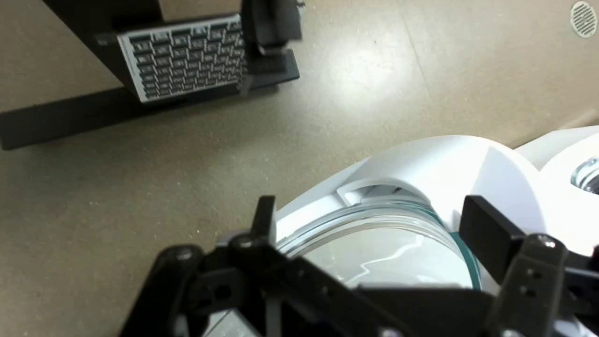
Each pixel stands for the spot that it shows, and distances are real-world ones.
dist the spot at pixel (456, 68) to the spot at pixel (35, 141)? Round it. 43 inches
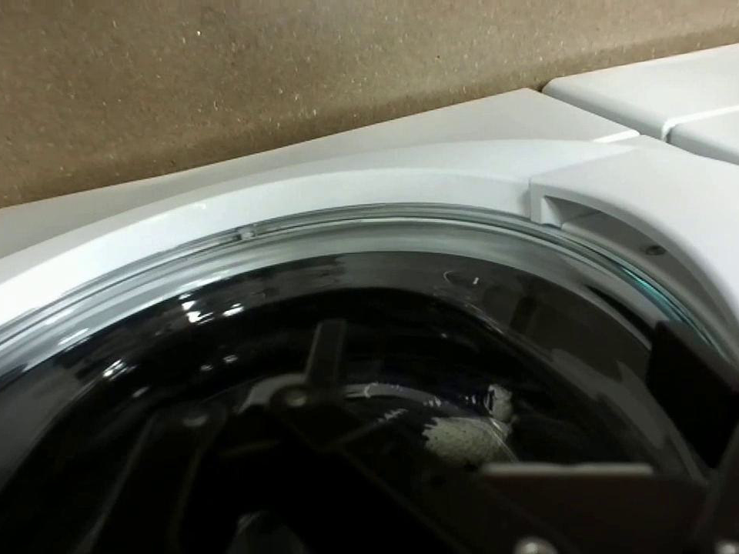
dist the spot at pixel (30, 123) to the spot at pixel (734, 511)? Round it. 30 inches
